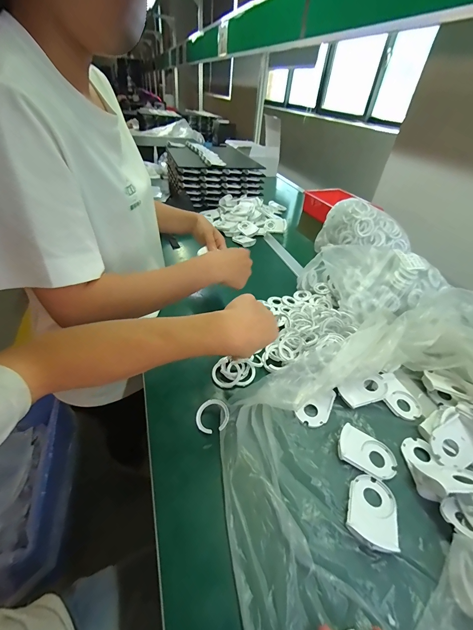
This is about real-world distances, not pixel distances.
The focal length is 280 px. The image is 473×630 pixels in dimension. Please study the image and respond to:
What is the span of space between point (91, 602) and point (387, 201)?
200.6 cm

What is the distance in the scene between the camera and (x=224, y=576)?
293 millimetres

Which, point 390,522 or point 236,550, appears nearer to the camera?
point 236,550

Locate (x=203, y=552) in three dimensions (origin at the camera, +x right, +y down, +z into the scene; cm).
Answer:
(-3.6, 26.4, 30.7)

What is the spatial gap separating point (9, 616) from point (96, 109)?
0.707 metres

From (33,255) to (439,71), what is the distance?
70.37 inches

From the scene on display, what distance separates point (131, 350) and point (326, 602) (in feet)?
1.078

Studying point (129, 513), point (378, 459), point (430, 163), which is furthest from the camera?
point (430, 163)

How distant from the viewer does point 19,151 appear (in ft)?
0.977

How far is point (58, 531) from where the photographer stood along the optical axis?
88.4cm

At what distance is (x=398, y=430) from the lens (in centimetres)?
45.5

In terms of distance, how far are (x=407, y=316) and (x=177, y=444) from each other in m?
0.458

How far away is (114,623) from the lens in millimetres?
382

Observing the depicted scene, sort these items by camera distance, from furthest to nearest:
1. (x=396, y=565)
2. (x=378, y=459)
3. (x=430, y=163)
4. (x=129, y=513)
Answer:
(x=430, y=163) → (x=129, y=513) → (x=378, y=459) → (x=396, y=565)

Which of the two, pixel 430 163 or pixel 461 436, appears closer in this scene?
pixel 461 436

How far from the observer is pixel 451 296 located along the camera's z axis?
575 mm

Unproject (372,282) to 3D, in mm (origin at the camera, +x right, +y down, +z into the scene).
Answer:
(313, -75, 636)

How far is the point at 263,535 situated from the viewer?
0.319m

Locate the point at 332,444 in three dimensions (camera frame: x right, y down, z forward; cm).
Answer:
(14.8, 19.9, 42.4)

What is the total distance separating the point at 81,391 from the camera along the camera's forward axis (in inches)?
22.32

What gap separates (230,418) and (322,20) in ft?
7.069

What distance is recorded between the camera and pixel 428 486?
14.05 inches

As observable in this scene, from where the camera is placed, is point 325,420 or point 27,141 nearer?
point 27,141
